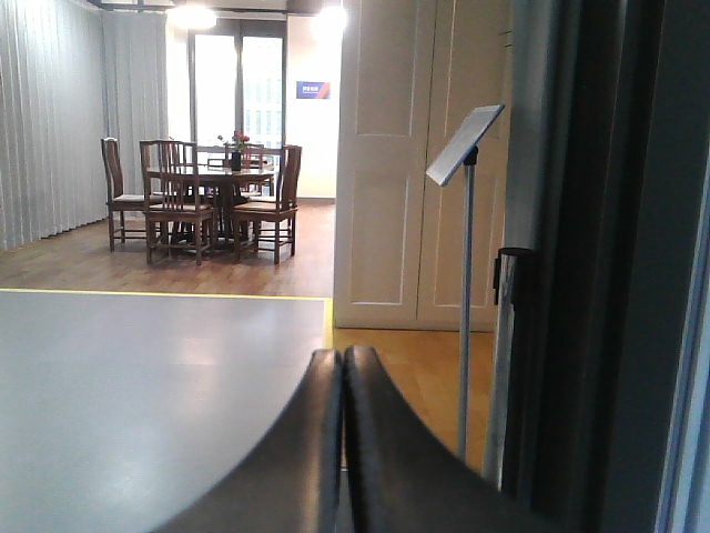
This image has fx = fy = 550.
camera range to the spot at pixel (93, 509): 158 centimetres
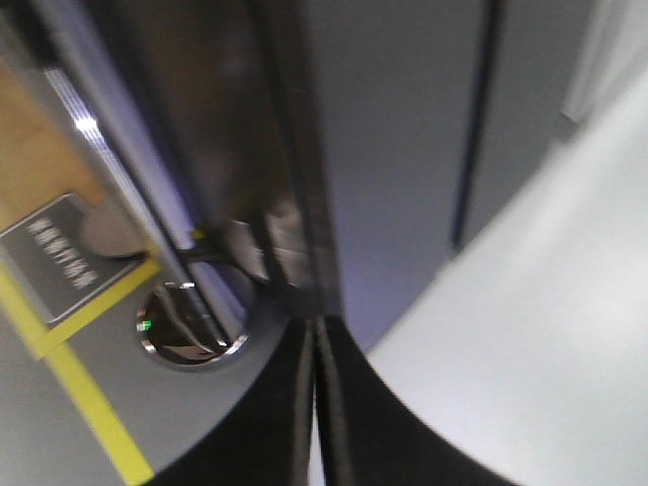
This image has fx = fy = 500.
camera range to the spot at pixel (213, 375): 122 centimetres
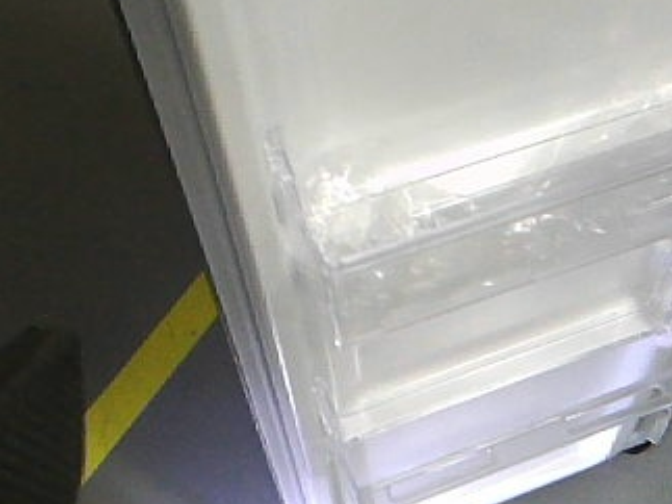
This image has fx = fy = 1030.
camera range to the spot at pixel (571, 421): 96 centimetres
